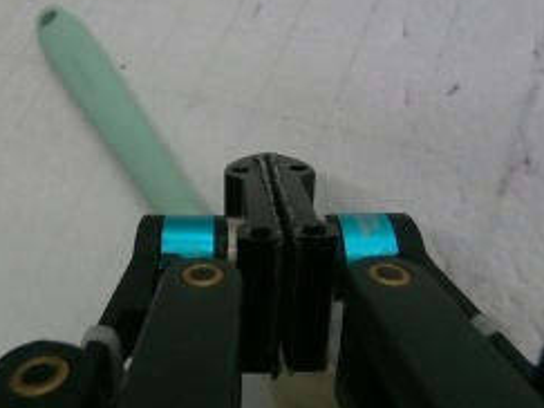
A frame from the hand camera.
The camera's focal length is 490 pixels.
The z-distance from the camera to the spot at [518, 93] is 10.9 centimetres.
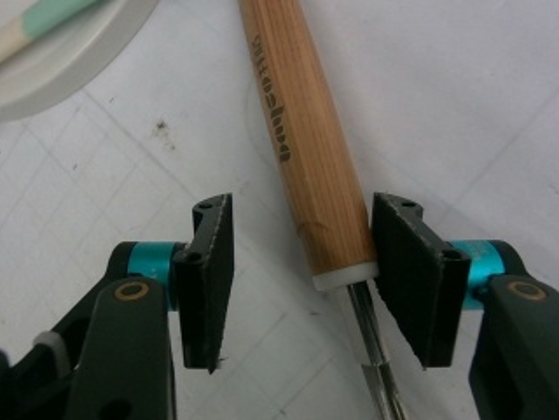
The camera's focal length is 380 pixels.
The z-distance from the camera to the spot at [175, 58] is 13.8 centimetres.
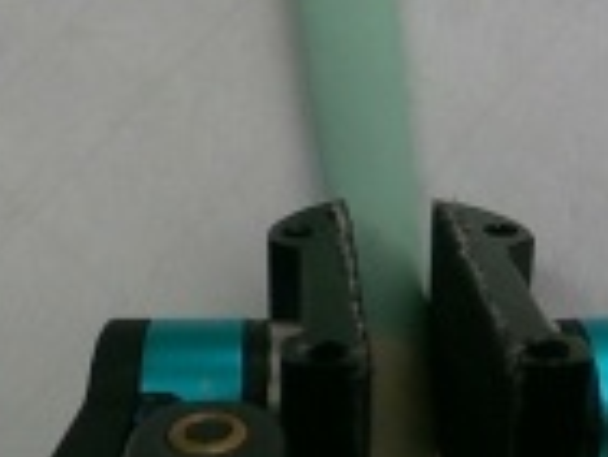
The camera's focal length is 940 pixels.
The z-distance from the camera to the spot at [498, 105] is 12.2 centimetres.
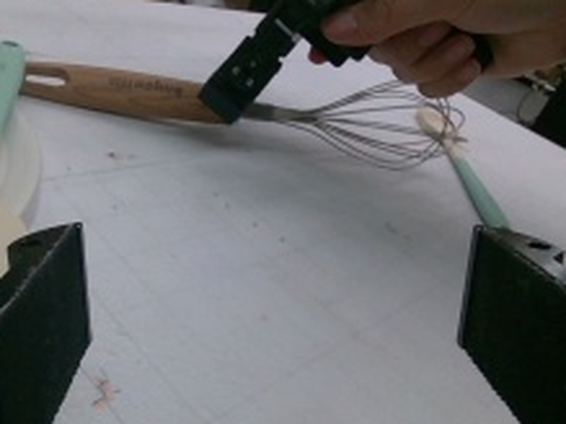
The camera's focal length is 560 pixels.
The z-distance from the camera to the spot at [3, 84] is 23.5 centimetres.
